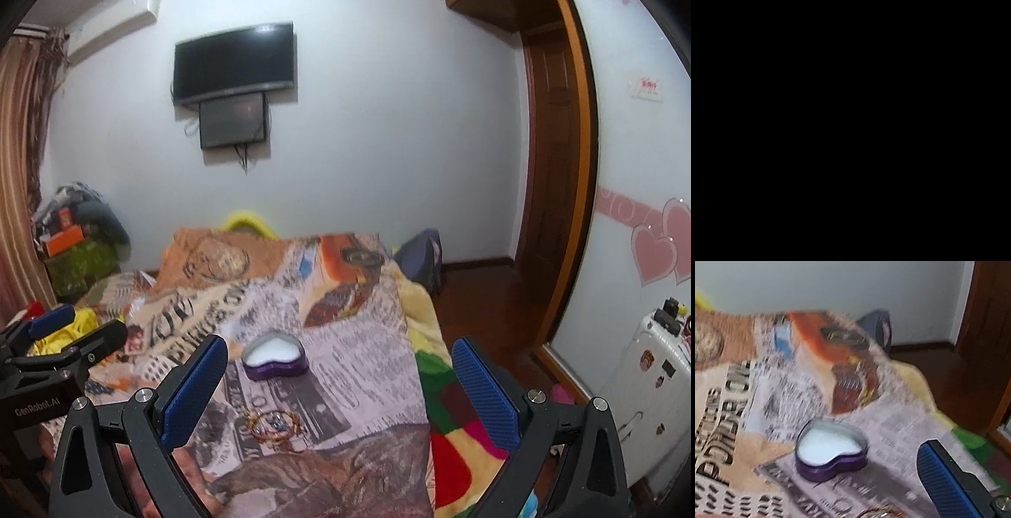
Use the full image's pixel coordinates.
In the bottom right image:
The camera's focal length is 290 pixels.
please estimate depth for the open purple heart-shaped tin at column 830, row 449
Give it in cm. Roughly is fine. 38cm
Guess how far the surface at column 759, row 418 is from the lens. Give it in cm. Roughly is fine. 40cm
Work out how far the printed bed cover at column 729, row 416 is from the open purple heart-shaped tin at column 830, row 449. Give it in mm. 166mm
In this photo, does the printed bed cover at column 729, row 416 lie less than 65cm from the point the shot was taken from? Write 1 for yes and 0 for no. 1
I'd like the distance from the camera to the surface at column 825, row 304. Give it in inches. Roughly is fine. 64in
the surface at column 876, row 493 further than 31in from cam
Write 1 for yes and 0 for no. 0
